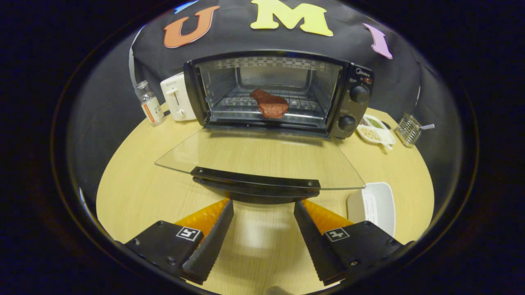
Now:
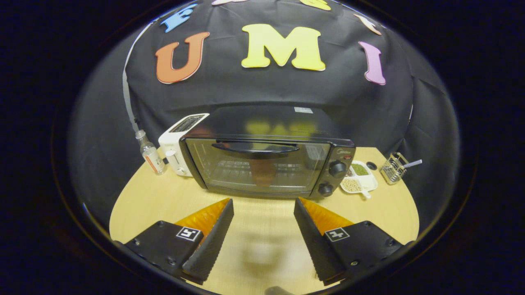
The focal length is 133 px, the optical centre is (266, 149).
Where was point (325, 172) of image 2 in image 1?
[345, 96]
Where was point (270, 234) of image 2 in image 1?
[283, 177]
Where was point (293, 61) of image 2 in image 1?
[301, 26]
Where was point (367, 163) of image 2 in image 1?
[381, 121]
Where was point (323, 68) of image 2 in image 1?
[331, 34]
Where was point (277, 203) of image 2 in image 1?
[290, 141]
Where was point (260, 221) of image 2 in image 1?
[269, 161]
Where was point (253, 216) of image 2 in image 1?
[260, 156]
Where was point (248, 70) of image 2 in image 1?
[257, 31]
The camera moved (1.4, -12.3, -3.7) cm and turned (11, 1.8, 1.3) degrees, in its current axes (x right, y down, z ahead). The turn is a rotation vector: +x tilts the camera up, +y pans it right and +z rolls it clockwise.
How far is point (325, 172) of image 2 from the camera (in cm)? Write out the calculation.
Match in image 1: (345, 96)
Lens distortion: too large to triangulate
Depth by eye ≈ 24.0 cm
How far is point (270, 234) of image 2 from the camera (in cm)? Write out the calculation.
Match in image 1: (283, 177)
Lens distortion: too large to triangulate
Depth by eye ≈ 23.0 cm
